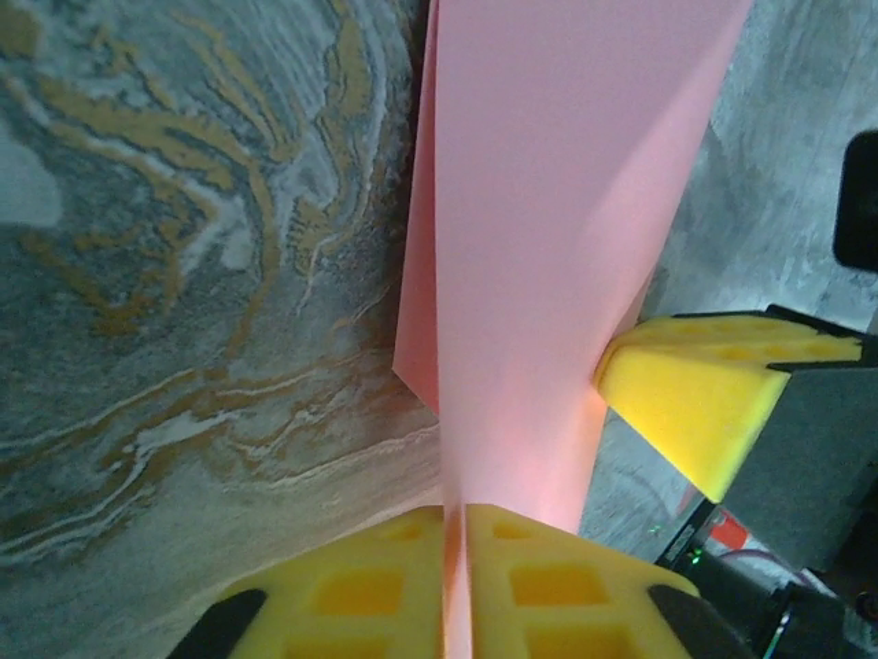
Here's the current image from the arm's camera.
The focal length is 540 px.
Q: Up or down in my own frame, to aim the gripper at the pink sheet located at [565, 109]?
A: up
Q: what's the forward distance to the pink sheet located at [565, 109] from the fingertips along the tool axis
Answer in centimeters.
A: 2.8 cm
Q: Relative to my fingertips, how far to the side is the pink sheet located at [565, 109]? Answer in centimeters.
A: 1.8 cm to the right
